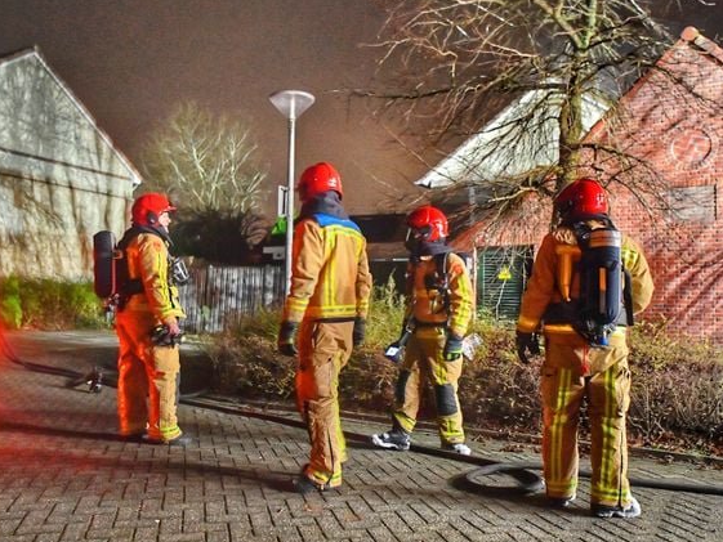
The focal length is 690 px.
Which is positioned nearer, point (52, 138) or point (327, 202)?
point (327, 202)

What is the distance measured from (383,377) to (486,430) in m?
1.25

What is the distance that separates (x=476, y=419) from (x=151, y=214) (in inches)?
143

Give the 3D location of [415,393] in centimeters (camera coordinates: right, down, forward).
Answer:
(46, 104, 584)

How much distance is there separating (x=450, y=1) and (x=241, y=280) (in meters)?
11.1

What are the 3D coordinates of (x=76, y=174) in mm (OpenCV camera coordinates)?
(-10331, -3504, 24997)

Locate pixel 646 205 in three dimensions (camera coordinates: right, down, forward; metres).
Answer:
(3.60, -0.83, 8.67)

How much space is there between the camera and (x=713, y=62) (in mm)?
12341

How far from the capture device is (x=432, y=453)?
5.58 m

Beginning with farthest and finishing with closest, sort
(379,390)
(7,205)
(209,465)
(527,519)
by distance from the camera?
(7,205)
(379,390)
(209,465)
(527,519)

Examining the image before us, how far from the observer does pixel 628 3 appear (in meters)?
8.97

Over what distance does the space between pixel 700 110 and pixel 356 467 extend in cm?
850

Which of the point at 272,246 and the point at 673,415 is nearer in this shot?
the point at 673,415

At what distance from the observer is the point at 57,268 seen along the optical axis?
78.8 ft

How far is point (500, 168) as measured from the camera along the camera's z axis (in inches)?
370

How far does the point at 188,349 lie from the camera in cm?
1188

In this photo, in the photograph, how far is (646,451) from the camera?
19.0 ft

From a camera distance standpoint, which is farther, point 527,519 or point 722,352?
point 722,352

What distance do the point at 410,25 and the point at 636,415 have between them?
531cm

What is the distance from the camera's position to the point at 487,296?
45.8 ft

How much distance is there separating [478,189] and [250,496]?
6403 mm

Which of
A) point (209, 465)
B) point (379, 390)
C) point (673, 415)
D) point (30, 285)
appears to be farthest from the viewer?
point (30, 285)

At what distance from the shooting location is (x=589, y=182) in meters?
4.19
